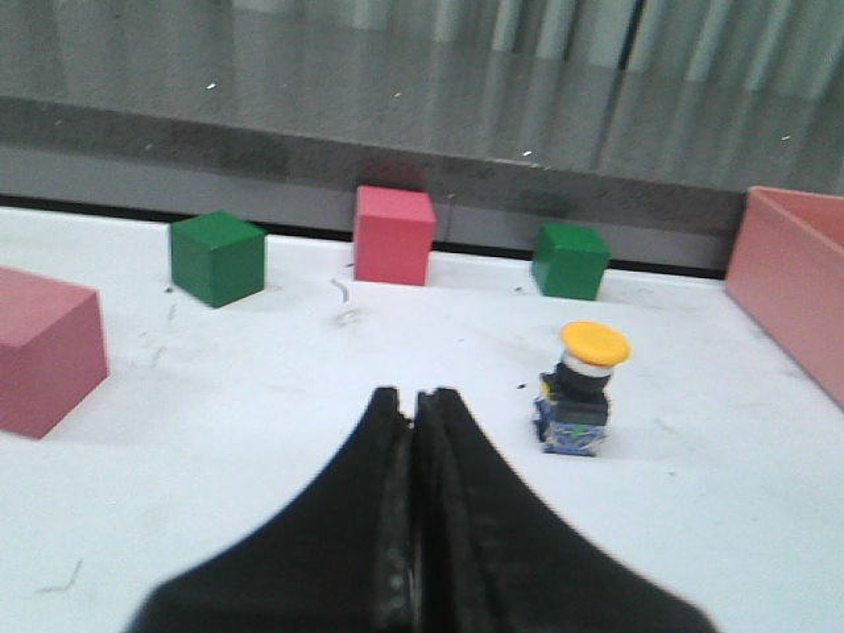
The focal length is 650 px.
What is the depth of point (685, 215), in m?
0.595
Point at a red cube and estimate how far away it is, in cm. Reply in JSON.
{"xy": [393, 220], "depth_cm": 49.4}
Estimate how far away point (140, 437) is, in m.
0.339
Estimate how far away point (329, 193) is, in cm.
55.8
